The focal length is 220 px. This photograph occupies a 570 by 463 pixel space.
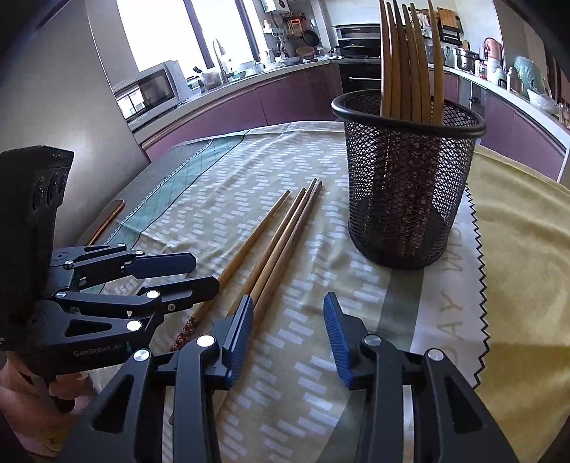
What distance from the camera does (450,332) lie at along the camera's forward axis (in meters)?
0.09

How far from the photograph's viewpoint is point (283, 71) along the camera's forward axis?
3.653 feet

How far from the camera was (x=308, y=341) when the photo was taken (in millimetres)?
117

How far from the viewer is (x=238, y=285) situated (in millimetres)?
155

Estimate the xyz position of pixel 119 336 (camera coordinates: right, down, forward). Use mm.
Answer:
(-74, 40, 70)

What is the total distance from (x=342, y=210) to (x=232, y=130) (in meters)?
0.95

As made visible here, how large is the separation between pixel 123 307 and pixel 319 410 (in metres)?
0.12

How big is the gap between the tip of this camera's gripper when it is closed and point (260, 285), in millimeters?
26

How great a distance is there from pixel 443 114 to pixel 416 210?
0.236ft

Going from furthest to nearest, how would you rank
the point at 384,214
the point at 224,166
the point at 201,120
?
the point at 201,120
the point at 224,166
the point at 384,214

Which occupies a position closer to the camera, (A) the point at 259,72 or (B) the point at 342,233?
(B) the point at 342,233

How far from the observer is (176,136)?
67.4cm

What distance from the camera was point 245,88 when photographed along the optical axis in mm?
898

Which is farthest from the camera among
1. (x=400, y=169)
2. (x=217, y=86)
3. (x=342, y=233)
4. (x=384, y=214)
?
(x=217, y=86)

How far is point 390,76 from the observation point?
103 mm

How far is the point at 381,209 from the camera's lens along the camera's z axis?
0.365 ft

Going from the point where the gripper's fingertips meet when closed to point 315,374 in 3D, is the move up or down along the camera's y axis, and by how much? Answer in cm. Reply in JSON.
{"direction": "down", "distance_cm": 3.3}

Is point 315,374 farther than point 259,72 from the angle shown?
No

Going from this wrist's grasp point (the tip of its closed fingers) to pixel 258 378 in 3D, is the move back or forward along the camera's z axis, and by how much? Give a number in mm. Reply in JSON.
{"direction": "back", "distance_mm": 21}

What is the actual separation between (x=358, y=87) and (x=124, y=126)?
2.18m

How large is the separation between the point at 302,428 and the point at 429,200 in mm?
134

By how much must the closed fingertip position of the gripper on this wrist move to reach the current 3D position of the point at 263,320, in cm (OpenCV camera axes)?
(-1.6, 1.0, 0.3)

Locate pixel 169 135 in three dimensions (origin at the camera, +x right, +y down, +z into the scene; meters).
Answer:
(-0.429, -0.410, 0.646)

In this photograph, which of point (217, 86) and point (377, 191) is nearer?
point (377, 191)

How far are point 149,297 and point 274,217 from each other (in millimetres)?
126

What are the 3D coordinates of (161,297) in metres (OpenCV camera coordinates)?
(-0.073, 0.030, 0.112)

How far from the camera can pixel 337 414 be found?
8.5 centimetres
